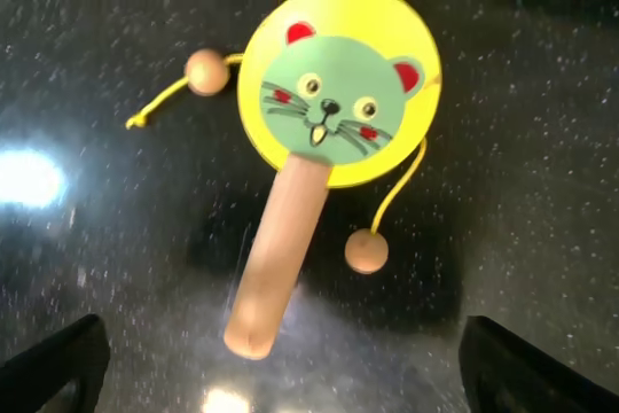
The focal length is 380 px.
- Before grasping, in my camera's picture, do I need to go up or down to point straight at the cat-faced rattle at <335, 99>?
= up
- Do you need to move left to be aligned with the cat-faced rattle at <335, 99>? True or false?
= false
- How far ahead along the tool axis is the cat-faced rattle at <335, 99> from the TCP? Answer in mm.
= 22
